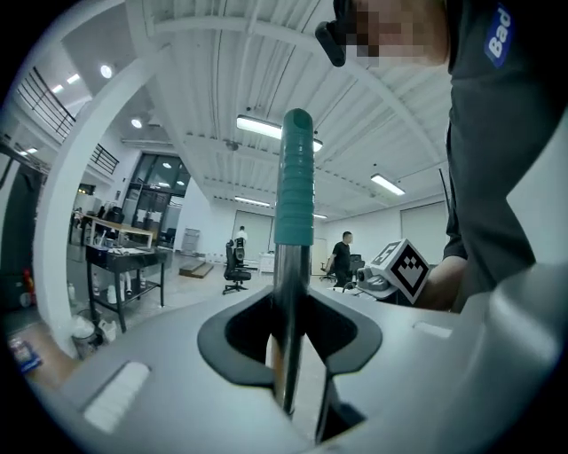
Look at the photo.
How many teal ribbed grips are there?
There is one teal ribbed grip.

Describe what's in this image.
A fisheye view from a gripper holding a metal rod with a teal ribbed grip, in a white workshop-like room with a dark worktable, office chairs and people in the background, and a person in dark clothes close by on the right.

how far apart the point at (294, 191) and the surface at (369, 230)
17.3 ft.

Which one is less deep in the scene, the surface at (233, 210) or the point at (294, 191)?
The point at (294, 191).

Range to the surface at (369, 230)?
14.4 ft.

